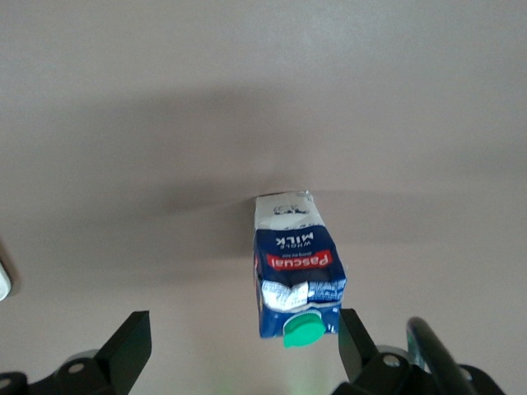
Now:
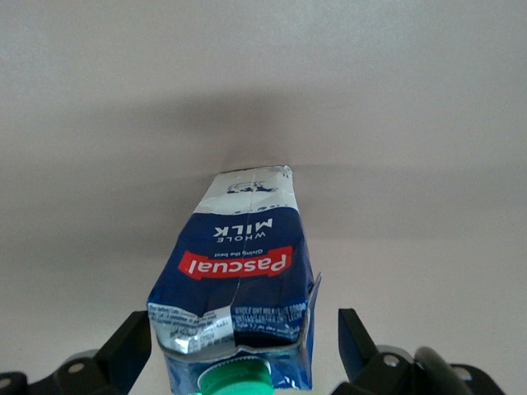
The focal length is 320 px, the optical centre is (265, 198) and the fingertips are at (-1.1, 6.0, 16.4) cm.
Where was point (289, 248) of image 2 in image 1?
[328, 251]
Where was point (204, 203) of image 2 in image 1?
[261, 222]
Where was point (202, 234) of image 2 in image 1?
[269, 243]
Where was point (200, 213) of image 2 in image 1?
[262, 229]
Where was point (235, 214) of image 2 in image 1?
[285, 229]
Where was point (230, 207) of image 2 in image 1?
[280, 225]
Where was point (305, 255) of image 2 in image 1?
[337, 255]
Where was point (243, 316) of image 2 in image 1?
[313, 287]
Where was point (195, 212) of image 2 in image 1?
[258, 228]
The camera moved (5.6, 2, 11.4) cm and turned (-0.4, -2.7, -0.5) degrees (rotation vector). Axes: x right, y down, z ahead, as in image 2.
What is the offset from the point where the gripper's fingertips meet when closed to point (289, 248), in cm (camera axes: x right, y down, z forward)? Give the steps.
In image 1: (328, 251)
Lens distortion: small
Corrected for the turn = (328, 251) rotated by (0.4, 2.7, 0.5) degrees = (343, 250)
Parallax in x = 343 - 289 = 54 px
Pixels from centre = 343 - 265 = 78 px
Depth = (focal length * move right - pixels from centre * move ahead) / parallax = (320 * 5.6 - 78 * 11.4) / 54 = (1792 - 889.2) / 54 = 902.8 / 54 = 16.7 cm
Right of the camera = (x - centre x) * depth / focal length = (289 - 265) * 16.7 / 320 = 1.3 cm
Down from the camera = (y - centre y) * depth / focal length = (248 - 198) * 16.7 / 320 = 2.6 cm
From the fingertips = (right, down, depth) - fingertips = (1.3, 2.6, 16.7) - (-1.1, 6.0, 16.4) = (2.4, -3.4, 0.3) cm
Would closing now pinch that exact spot? no
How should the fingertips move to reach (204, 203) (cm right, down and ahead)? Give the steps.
In image 1: (261, 222)
Lens distortion: small
Corrected for the turn = (261, 222) rotated by (0.4, 2.7, 0.5) degrees = (276, 220)
Parallax in x = 276 - 204 = 72 px
Pixels from centre = 276 - 265 = 11 px
Depth = (focal length * move right - pixels from centre * move ahead) / parallax = (320 * 5.6 - 11 * 11.4) / 72 = (1792 - 125.4) / 72 = 1666.6 / 72 = 23.1 cm
Right of the camera = (x - centre x) * depth / focal length = (204 - 265) * 23.1 / 320 = -4.4 cm
Down from the camera = (y - centre y) * depth / focal length = (203 - 198) * 23.1 / 320 = 0.4 cm
From the fingertips = (right, down, depth) - fingertips = (-4.4, 0.4, 23.1) - (-1.1, 6.0, 16.4) = (-3.3, -5.6, 6.7) cm
Would closing now pinch that exact spot? no
